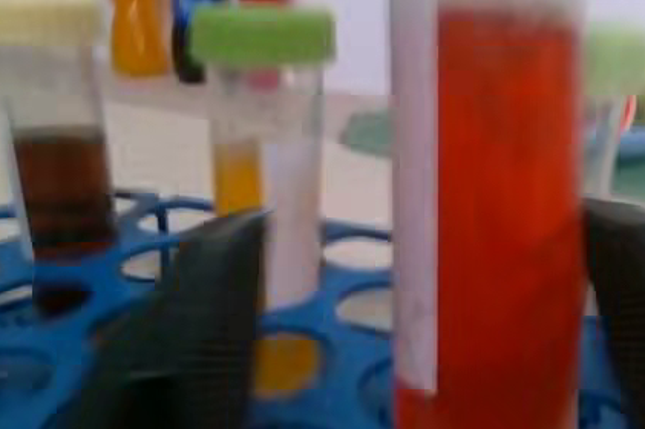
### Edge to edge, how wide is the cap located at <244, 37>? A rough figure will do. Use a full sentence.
Edge to edge, the cap located at <244, 37> spans 14 mm.

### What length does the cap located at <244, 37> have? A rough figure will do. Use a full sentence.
A ruler laid along the cap located at <244, 37> would read about 32 mm.

